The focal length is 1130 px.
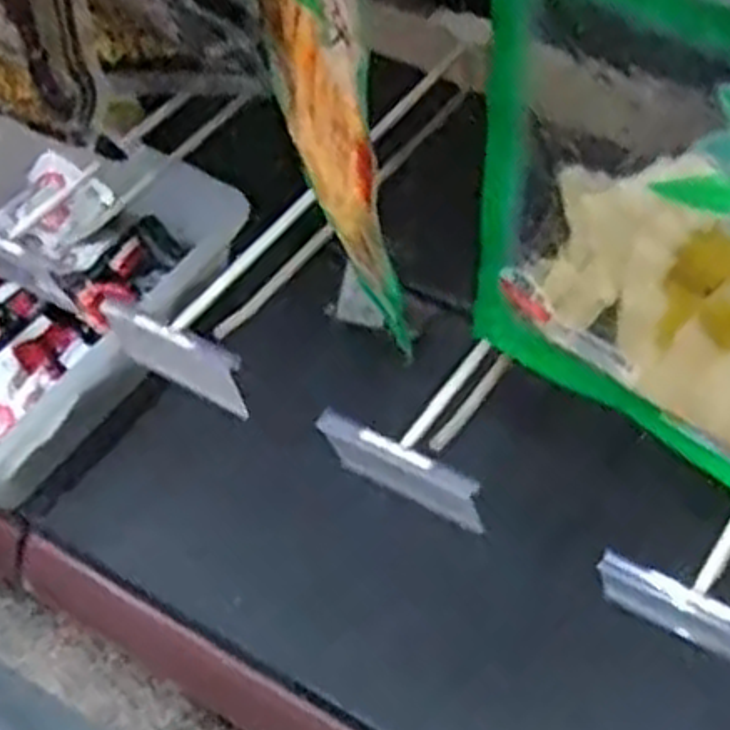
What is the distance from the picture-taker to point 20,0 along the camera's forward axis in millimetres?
525

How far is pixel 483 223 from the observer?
1.523 ft

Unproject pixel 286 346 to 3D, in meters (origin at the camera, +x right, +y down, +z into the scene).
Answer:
(-0.064, -0.014, 0.932)

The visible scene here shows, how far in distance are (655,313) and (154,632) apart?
556mm

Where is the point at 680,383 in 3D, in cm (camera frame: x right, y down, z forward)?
(12.3, 0.8, 43.7)

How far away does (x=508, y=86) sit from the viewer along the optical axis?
0.402 meters

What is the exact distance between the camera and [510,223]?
454 mm

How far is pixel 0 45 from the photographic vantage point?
549 millimetres

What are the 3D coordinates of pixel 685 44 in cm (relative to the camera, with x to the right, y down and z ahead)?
(9.5, -9.4, 34.0)

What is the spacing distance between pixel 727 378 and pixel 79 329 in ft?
2.014

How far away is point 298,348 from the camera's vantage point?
3.067 feet

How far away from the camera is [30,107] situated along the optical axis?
1.855 feet

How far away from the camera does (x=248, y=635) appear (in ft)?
2.928

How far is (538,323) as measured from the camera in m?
0.477

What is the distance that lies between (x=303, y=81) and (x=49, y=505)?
0.511 m
